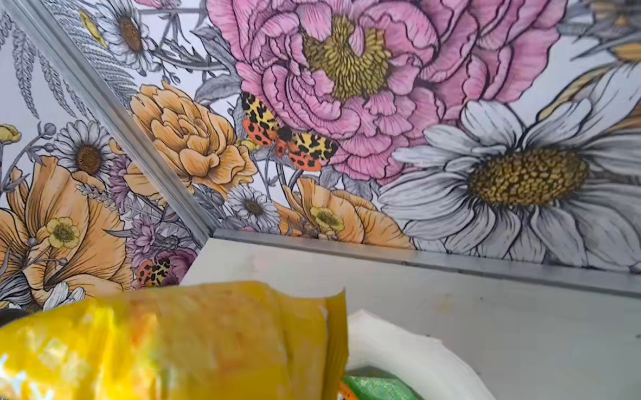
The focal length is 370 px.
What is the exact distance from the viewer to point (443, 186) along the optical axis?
513mm

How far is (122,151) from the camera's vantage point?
700 millimetres

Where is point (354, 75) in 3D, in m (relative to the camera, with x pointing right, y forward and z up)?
(0.031, 0.449, 0.128)

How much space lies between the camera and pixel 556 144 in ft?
1.394

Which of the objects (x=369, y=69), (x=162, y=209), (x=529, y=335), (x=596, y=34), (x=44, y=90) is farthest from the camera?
(x=162, y=209)

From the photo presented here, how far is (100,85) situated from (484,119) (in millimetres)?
621

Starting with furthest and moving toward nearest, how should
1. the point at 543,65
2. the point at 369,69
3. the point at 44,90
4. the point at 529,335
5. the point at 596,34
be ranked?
the point at 44,90 > the point at 529,335 > the point at 369,69 > the point at 543,65 > the point at 596,34

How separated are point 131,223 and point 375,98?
550 mm

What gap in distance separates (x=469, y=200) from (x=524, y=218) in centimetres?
6.0

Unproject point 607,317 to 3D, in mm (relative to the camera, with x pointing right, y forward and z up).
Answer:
(295, 463, -122)

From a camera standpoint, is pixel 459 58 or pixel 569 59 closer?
pixel 569 59

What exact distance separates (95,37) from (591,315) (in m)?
0.765

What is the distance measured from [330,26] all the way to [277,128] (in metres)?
0.168

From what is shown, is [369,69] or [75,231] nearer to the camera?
[369,69]

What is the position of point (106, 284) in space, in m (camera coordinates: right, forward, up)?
(-0.442, 0.665, -0.163)

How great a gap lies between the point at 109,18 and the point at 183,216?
16.68 inches

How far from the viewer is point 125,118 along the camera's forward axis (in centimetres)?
67.9

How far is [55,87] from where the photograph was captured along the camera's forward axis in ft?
1.928

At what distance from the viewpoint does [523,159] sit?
44.8 cm

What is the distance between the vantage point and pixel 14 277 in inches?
20.52

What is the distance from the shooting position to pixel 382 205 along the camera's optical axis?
1.917 ft

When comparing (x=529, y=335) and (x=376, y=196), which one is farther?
(x=376, y=196)

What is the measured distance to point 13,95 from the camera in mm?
530
